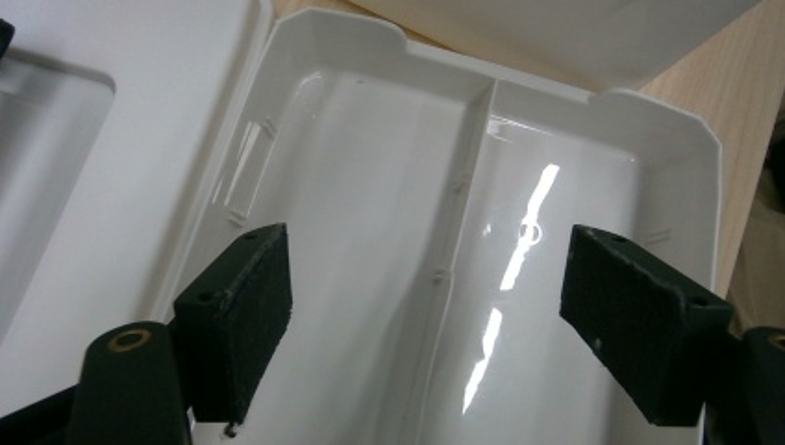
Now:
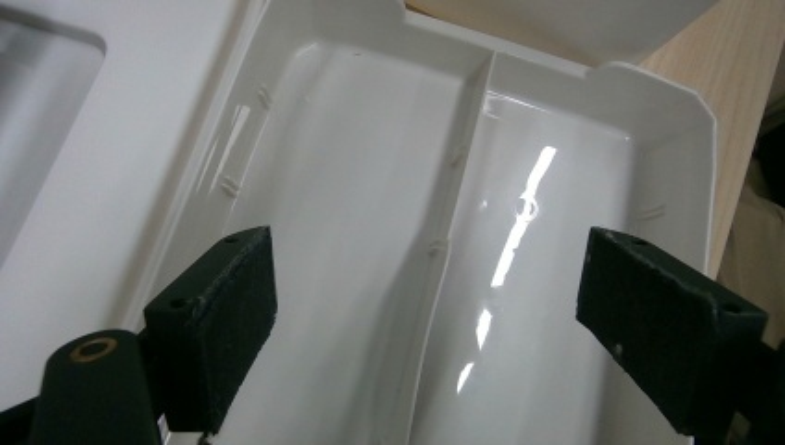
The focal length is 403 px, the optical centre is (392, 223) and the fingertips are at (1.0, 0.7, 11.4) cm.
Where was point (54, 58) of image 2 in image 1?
[66, 97]
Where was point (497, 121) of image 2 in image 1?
[501, 144]
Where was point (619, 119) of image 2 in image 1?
[623, 141]
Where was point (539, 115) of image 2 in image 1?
[543, 138]
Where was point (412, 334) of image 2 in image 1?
[417, 360]
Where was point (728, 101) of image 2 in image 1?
[733, 127]
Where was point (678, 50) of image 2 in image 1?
[681, 76]
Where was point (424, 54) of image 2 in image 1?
[427, 81]
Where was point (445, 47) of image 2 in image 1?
[447, 74]
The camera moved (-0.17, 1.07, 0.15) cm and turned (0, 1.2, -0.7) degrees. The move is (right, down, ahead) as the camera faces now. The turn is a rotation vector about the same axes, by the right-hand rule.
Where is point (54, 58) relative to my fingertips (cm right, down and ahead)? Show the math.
Match in image 1: (66, 97)
Lens distortion: small
With the camera's turn undone = (66, 97) rotated by (0, -1.2, 0.7) degrees = (53, 91)
Shift in y = 91 − 58 = 33 px
Pixels from centre = 91 − 223 = -132 px
Depth = (focal length × move down − pixels from centre × move ahead) ÷ shift = (403 × 1.07 − (-132) × 0.15) ÷ 33 = (431.21 − (-19.8)) ÷ 33 = 451.01 ÷ 33 = 13.7 cm
Right of the camera = (x − centre x) × depth ÷ focal length = (54 − 392) × 13.7 ÷ 403 = -11.5 cm
Down from the camera = (y − centre y) × depth ÷ focal length = (58 − 223) × 13.7 ÷ 403 = -5.6 cm
Offset = (right, down, depth) − fingertips = (-11.5, -5.6, 13.7) − (1.0, 0.7, 11.4) = (-12.5, -6.3, 2.3) cm
Is that point where the fingertips would close? no
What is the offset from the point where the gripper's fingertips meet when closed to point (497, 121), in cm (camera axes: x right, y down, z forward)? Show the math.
Match in image 1: (501, 144)
Lens distortion: small
With the camera's turn undone = (501, 144) rotated by (0, -1.2, 0.7) degrees = (493, 146)
Shift in y = 146 − 121 = 25 px
Pixels from centre = 146 − 223 = -77 px
Depth = (focal length × move down − pixels from centre × move ahead) ÷ shift = (403 × 1.07 − (-77) × 0.15) ÷ 25 = (431.21 − (-11.55)) ÷ 25 = 442.76 ÷ 25 = 17.7 cm
Right of the camera = (x − centre x) × depth ÷ focal length = (497 − 392) × 17.7 ÷ 403 = 4.6 cm
Down from the camera = (y − centre y) × depth ÷ focal length = (121 − 223) × 17.7 ÷ 403 = -4.5 cm
Offset = (right, down, depth) − fingertips = (4.6, -4.5, 17.7) − (1.0, 0.7, 11.4) = (3.6, -5.2, 6.3) cm
Is that point where the fingertips would close? no
